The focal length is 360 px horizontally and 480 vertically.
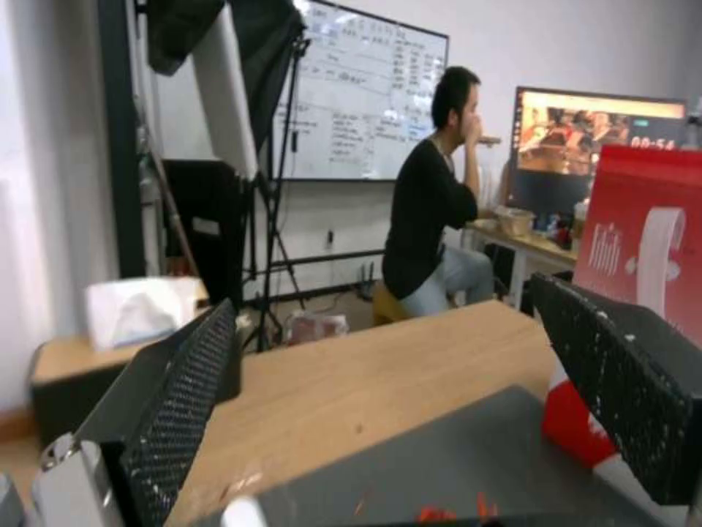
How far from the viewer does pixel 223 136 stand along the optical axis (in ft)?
3.73

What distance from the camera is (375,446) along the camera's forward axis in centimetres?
45.5

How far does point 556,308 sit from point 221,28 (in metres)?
1.01

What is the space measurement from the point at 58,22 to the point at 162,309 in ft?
1.19

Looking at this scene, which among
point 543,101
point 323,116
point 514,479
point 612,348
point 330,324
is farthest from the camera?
point 323,116

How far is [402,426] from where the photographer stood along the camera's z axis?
1.610ft

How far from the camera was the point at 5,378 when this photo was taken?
16.48 inches

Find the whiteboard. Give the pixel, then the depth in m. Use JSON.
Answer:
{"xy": [365, 103], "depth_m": 2.515}

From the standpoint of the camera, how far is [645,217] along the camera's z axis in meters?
0.34

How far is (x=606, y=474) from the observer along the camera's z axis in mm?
411

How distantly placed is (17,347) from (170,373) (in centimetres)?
49.3

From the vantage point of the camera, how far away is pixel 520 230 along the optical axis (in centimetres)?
149.0

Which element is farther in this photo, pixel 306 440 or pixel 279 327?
pixel 279 327

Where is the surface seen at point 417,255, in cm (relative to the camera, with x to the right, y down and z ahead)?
(34.1, -4.8, 181.2)

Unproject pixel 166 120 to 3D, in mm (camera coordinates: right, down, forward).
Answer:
(-1140, -684, 2164)

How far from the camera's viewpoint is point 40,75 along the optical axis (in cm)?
44.5

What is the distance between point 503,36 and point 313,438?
134.89 inches

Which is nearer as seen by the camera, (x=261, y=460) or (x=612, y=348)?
(x=612, y=348)
